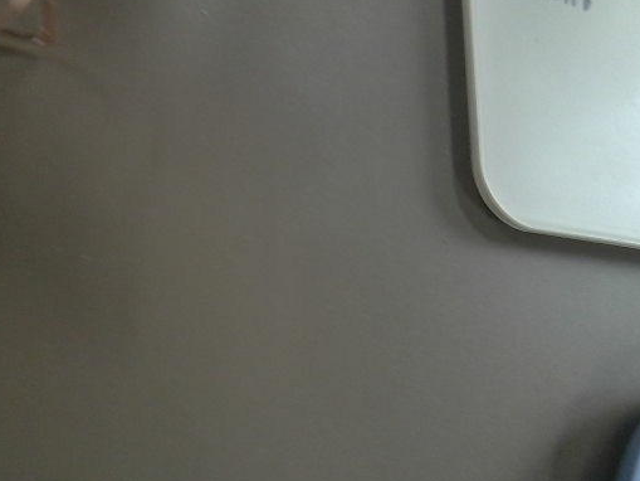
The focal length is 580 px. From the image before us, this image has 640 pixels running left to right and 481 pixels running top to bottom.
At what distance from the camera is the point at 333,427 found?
27.8 cm

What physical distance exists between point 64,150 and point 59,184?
0.052 feet

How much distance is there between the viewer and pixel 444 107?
348mm

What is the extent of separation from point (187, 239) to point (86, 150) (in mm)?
60

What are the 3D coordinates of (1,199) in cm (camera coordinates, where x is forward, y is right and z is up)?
(23.8, -13.3, 1.7)

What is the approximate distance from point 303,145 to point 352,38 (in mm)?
74

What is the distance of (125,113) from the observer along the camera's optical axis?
10.53 inches

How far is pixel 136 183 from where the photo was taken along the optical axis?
263mm

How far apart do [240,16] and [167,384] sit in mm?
188

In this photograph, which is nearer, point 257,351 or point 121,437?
point 121,437

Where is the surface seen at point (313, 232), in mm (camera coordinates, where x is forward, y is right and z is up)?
(296, -3, 4)

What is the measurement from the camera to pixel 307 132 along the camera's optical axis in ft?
1.00

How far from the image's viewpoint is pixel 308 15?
32.2cm

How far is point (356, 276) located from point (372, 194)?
0.05 metres

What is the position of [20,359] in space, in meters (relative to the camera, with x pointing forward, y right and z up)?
(0.229, -0.121, -0.048)

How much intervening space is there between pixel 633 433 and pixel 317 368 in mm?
208

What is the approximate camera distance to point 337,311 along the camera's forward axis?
292 mm

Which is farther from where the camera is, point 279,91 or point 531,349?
point 531,349

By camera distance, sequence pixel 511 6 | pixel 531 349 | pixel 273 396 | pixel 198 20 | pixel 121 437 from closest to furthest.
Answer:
pixel 121 437
pixel 273 396
pixel 198 20
pixel 531 349
pixel 511 6

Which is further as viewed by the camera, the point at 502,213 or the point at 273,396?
the point at 502,213

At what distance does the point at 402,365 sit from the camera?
0.987ft

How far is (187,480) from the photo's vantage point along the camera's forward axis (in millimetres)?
246

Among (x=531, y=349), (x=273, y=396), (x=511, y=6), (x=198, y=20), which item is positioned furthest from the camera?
(x=511, y=6)
